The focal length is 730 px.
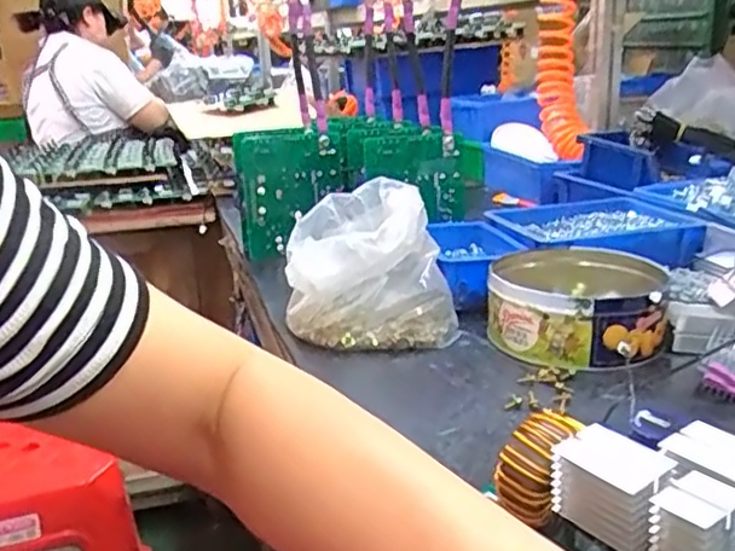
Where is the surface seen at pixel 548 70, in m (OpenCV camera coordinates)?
(0.305, -0.346, 1.232)

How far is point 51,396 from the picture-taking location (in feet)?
1.01

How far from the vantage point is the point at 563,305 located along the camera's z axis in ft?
1.87

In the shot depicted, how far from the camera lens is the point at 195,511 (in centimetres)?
159.9

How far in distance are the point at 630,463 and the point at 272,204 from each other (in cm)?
66.4

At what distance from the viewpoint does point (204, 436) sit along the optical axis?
347 mm

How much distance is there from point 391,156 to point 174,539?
1.04 m

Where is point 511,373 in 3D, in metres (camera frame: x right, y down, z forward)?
(0.116, 0.079, 0.584)

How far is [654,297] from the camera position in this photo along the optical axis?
56.3 centimetres

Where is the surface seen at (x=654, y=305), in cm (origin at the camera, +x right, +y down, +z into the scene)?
(22.3, 2.3, 56.8)

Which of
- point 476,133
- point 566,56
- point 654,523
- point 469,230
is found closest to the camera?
point 654,523

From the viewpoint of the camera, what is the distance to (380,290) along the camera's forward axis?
64.6 cm

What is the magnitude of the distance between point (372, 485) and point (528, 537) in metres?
0.07

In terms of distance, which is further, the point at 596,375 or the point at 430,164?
the point at 430,164

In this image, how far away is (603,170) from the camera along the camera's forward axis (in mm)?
978

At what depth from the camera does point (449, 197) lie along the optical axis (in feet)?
2.90

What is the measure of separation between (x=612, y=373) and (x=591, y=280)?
0.537ft

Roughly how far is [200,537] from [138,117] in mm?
1343

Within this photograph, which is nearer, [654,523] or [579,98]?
[654,523]

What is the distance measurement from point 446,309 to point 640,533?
14.70 inches

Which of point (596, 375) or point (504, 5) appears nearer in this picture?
point (596, 375)

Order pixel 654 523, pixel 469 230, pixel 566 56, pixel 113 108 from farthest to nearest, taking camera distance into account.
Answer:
1. pixel 113 108
2. pixel 566 56
3. pixel 469 230
4. pixel 654 523

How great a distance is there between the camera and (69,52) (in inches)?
87.50
